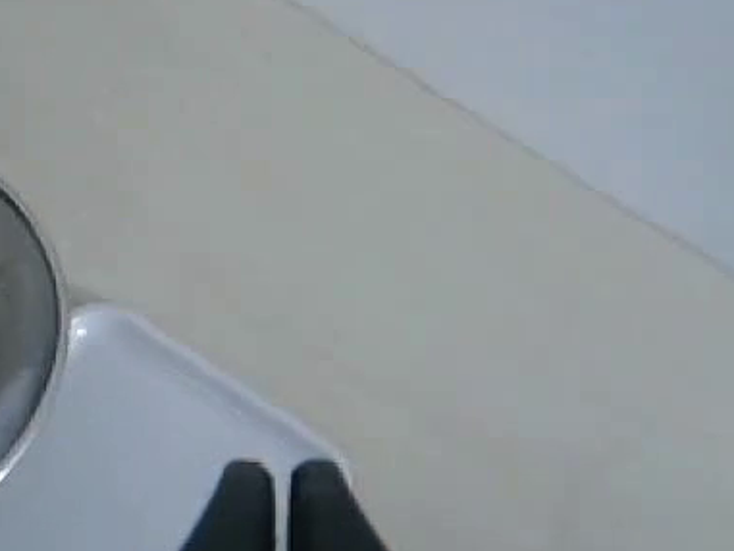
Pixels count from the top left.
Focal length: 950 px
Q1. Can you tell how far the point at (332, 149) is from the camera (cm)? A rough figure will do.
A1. 65 cm

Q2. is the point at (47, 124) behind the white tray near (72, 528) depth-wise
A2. yes

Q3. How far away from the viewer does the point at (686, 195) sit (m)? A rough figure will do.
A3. 0.69 m

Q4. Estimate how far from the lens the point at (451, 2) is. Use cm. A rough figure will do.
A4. 63 cm

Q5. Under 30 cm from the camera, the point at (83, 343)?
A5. no

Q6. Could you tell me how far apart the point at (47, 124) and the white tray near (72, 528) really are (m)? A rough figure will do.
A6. 0.25 m

